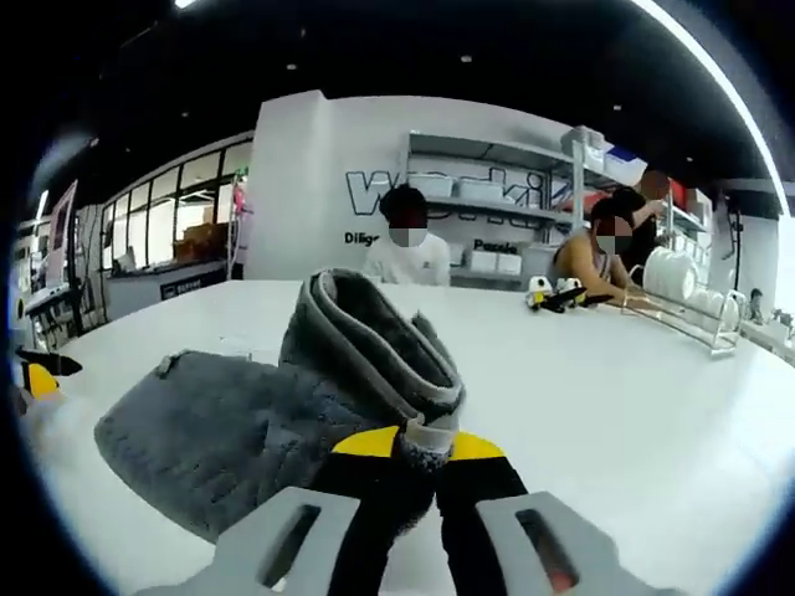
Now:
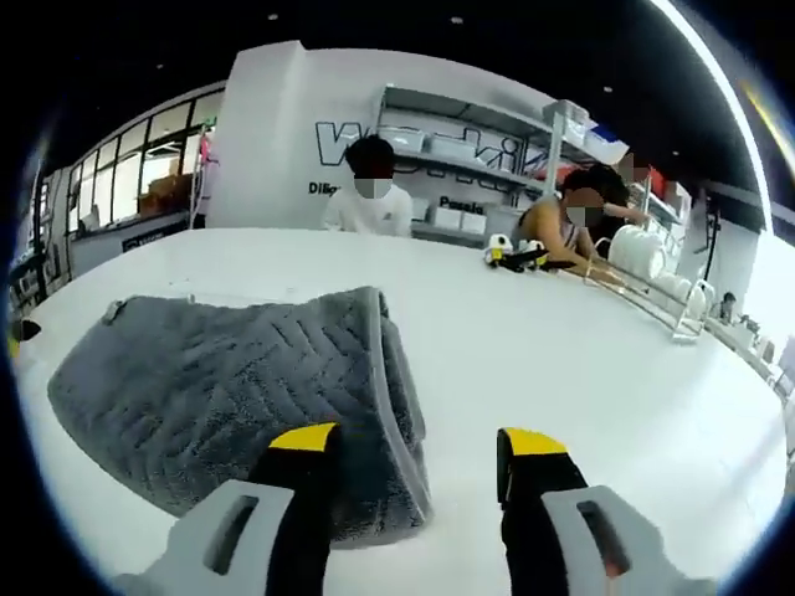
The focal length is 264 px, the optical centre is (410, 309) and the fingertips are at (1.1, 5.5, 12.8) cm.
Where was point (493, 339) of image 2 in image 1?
[544, 385]
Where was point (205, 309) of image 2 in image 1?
[266, 369]
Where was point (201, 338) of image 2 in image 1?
[268, 399]
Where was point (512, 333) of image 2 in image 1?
[560, 376]
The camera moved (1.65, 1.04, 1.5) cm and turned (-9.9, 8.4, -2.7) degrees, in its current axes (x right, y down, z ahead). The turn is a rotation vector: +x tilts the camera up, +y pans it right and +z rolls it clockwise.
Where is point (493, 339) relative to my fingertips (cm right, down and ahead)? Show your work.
Match in image 1: (544, 385)
Lens distortion: too large to triangulate
Estimated depth ≈ 29.9 cm
Right of the camera ≈ 9.8 cm
Down from the camera ≈ 3.5 cm
From the fingertips = (right, down, depth) - fingertips = (9.8, 3.5, 29.9) - (1.1, 5.5, 12.8) = (8.7, -2.0, 17.1) cm
Between the fingers? no
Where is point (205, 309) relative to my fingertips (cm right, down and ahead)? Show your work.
Match in image 1: (266, 369)
Lens distortion: too large to triangulate
Estimated depth ≈ 20.1 cm
Right of the camera ≈ -20.2 cm
Down from the camera ≈ 0.0 cm
From the fingertips = (right, down, depth) - fingertips = (-20.2, 0.0, 20.1) - (1.1, 5.5, 12.8) = (-21.3, -5.5, 7.3) cm
Between the fingers? no
